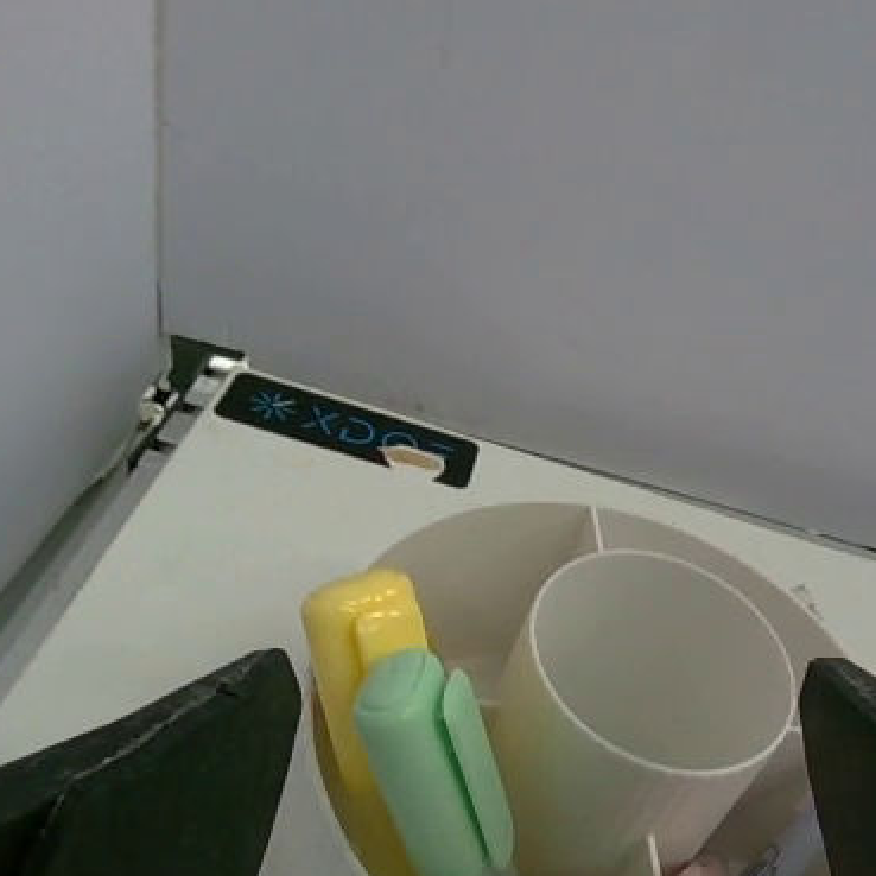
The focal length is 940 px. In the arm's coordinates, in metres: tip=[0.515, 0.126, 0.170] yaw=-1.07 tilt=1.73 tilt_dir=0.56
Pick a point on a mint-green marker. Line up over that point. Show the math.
Mint-green marker: pixel (419, 722)
Spot straight below the gripper: (493, 798)
Offset right in the picture: about -0.017 m
Offset up in the picture: about 0.002 m
Picture right, in the arm's axes = (cos(yaw), sin(yaw)) = (cos(-1.07), sin(-1.07)) = (0.480, -0.877)
Picture up, in the arm's axes = (-sin(yaw), cos(yaw)) = (0.877, 0.480)
Move = offset right * picture right + offset up * picture up = -0.017 * (0.480, -0.877) + 0.002 * (0.877, 0.480) = (-0.006, 0.016) m
New position = tip + move = (0.515, 0.126) + (-0.006, 0.016) = (0.509, 0.142) m
Distance to move = sqrt((-0.006)^2 + 0.016^2) = 0.017 m
Lined up to begin with (within 0.02 m)? 0.017 < 0.02, so yes
